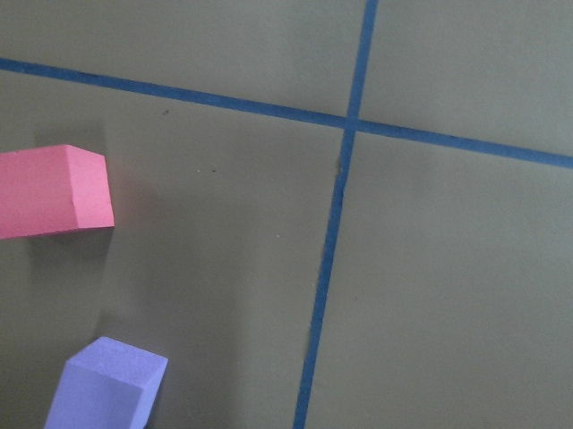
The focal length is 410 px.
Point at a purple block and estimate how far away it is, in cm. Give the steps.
Location: (108, 386)
Edge pixels: (61, 377), (151, 408)
Size in the image = √((151 − 61)² + (408 − 377)²) = 95 px
Physical size ≈ 6.7 cm
Distance from the camera = focal length × physical size ÷ size in the image = 410 × 6.7 ÷ 95 = 28.9 cm
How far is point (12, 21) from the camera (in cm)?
36.3
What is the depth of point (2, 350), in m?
0.350
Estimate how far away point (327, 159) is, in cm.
35.2
